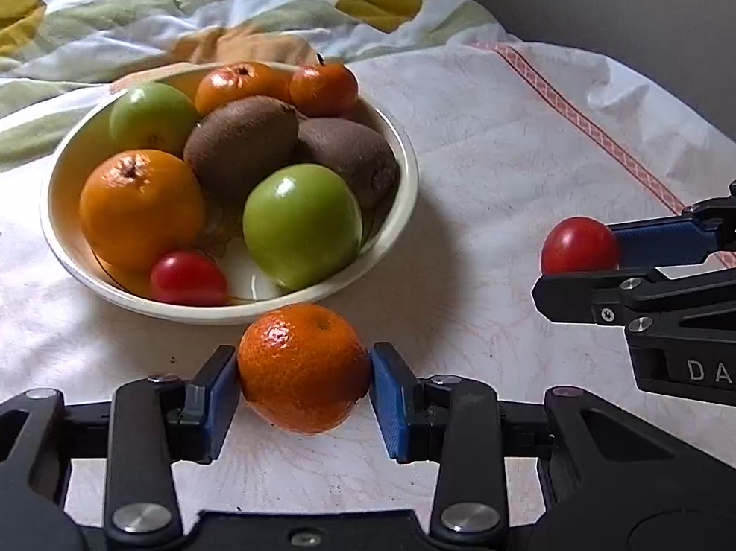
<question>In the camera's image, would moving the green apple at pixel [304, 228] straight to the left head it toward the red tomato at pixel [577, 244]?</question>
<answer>no</answer>
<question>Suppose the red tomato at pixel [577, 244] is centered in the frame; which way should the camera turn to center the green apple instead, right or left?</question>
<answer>left</answer>
